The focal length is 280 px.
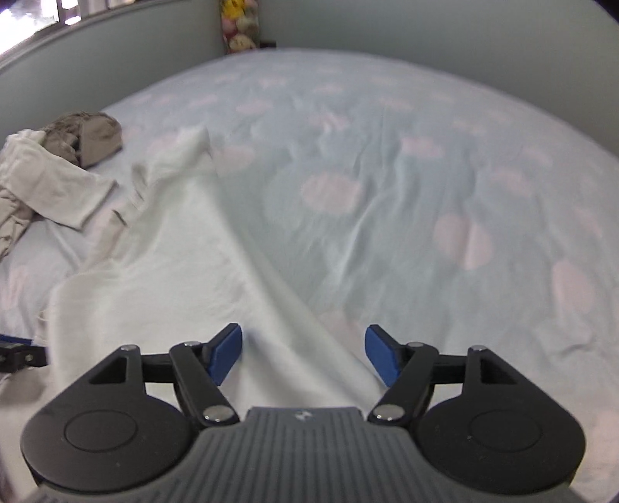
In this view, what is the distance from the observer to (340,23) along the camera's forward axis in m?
1.316

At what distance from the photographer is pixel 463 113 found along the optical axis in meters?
0.474

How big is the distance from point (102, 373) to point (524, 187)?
46.7cm

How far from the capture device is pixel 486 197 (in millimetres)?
297

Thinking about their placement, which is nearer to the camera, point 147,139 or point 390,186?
point 390,186

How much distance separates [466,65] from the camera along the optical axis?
111.9cm

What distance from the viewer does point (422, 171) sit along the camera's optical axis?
32.3cm

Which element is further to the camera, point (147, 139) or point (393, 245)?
point (147, 139)

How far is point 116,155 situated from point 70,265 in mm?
249

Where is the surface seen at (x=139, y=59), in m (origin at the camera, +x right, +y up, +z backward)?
(-0.946, 1.159, -1.149)

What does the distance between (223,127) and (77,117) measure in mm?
335

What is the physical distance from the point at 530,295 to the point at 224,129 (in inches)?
17.97

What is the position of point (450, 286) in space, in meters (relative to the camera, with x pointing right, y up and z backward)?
(0.123, -0.021, -0.222)

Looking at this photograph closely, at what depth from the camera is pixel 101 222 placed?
286mm

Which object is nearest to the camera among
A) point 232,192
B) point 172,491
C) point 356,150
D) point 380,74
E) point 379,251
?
point 172,491

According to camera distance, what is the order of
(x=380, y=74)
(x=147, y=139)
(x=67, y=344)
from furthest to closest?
(x=380, y=74) > (x=147, y=139) > (x=67, y=344)

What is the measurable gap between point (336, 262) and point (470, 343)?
0.128m

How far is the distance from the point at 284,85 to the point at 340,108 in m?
0.184

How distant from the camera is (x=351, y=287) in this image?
0.735 feet

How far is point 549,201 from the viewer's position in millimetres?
298

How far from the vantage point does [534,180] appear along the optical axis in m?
0.328

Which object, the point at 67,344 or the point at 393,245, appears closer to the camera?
the point at 67,344

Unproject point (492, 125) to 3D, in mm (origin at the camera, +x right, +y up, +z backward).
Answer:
(377, 274, -447)
